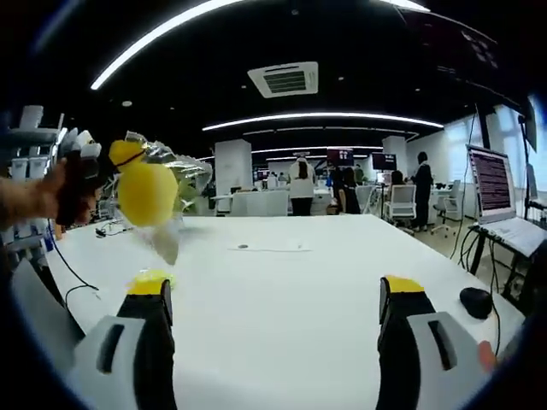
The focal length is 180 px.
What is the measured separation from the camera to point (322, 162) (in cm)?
532.6

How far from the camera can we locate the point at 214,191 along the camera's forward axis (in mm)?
5426

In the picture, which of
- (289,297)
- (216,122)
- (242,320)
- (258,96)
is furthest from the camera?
(216,122)

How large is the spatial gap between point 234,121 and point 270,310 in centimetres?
428.2

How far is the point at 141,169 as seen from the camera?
153 millimetres

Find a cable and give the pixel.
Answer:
(75, 273)

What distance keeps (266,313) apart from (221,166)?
537.6cm

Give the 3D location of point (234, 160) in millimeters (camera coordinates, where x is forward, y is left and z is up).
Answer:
(5211, 1223, 1251)

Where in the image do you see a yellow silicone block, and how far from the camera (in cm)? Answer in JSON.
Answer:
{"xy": [147, 192], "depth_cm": 15.3}

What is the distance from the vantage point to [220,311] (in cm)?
28.8

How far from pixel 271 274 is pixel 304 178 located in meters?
2.424

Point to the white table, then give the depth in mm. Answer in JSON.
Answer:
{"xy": [282, 282], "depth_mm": 395}

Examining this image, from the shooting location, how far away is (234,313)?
28.4 cm

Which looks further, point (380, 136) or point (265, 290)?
point (380, 136)

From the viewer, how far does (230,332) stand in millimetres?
231

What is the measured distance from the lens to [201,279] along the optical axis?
40.5cm

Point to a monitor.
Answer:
(499, 184)

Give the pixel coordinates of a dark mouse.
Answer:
[475,301]

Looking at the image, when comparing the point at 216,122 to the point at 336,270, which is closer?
the point at 336,270

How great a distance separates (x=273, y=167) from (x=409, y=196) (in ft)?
13.230

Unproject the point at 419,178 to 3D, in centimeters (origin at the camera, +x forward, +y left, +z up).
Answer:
(252.5, -265.5, 43.8)

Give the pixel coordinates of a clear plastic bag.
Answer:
(175,166)

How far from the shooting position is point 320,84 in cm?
257.4
